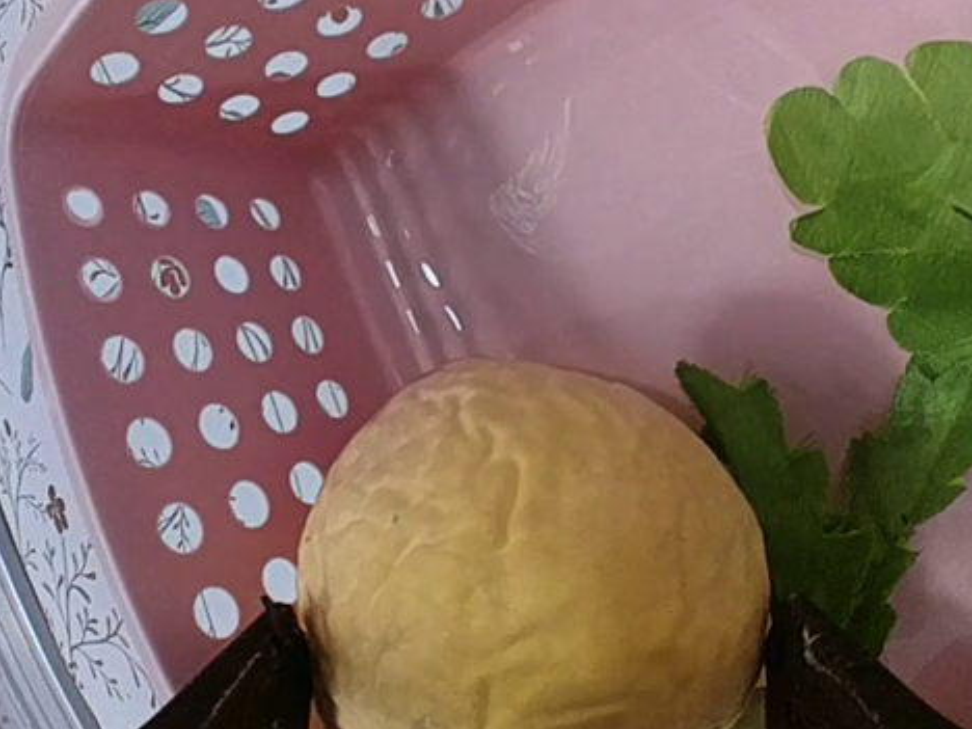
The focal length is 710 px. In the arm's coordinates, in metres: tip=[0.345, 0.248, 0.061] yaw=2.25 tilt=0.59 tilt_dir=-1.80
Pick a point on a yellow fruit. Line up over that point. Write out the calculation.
Yellow fruit: at (534, 601)
Spot straight below the gripper: (536, 637)
Offset right in the image ≈ 0.008 m
Offset up in the image ≈ 0.017 m
Image right, in the arm's axes = (cos(yaw), sin(yaw)) = (cos(2.25), sin(2.25)) = (-0.628, 0.778)
Image up, in the arm's axes = (-sin(yaw), cos(yaw)) = (-0.778, -0.628)
Move = offset right × image right + offset up × image up = 0.008 × (-0.628, 0.778) + 0.017 × (-0.778, -0.628) = (-0.018, -0.004) m
New position = tip + move = (0.345, 0.248) + (-0.018, -0.004) = (0.327, 0.244) m
Length of the move = √((-0.018)² + (-0.004)²) = 0.018 m
Lined up before the move (within 0.02 m)? 0.018 < 0.02, so yes
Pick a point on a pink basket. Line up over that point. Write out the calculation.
Pink basket: at (322, 167)
Spot straight below the gripper: (536, 637)
Offset right in the image ≈ -0.073 m
Offset up in the image ≈ 0.081 m
Image right, in the arm's axes = (cos(yaw), sin(yaw)) = (cos(2.25), sin(2.25)) = (-0.628, 0.778)
Image up, in the arm's axes = (-sin(yaw), cos(yaw)) = (-0.778, -0.628)
Move = offset right × image right + offset up × image up = -0.073 × (-0.628, 0.778) + 0.081 × (-0.778, -0.628) = (-0.017, -0.108) m
New position = tip + move = (0.345, 0.248) + (-0.017, -0.108) = (0.328, 0.140) m
Length of the move = √((-0.017)² + (-0.108)²) = 0.109 m
Lined up before the move (within 0.02 m)? 0.109 ≥ 0.02, so no
